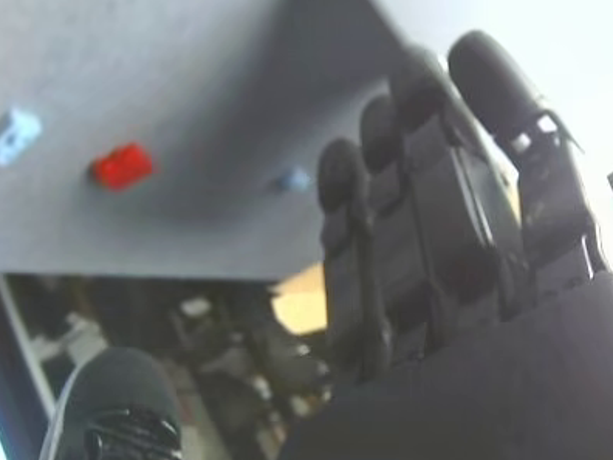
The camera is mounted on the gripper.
- How far off is pixel (240, 191) from whoever took this picture? Tell me briefly.
- 0.494 m.
- Between pixel (44, 87) and pixel (533, 64), what's the distance? Tell me briefly.
- About 0.253 m, straight-line.
- How far into the scene is pixel (44, 87), counting from the camera? Tell me briefly.
- Maybe 0.304 m.
- I want to know how far pixel (106, 225) is from the camera. Tell me briefly.
- Looks like 0.444 m.
- Can you estimate how far pixel (106, 225) is from pixel (287, 209)? Tell me briefly.
- Roughly 0.191 m in a straight line.
- What is the Euclidean distance between pixel (240, 191) and pixel (282, 394)? Tell me briefly.
- About 2.120 m, straight-line.
- Checking: how far is pixel (533, 64) from my camera right now? Tell me briefly.
- It's roughly 0.220 m from the lens.
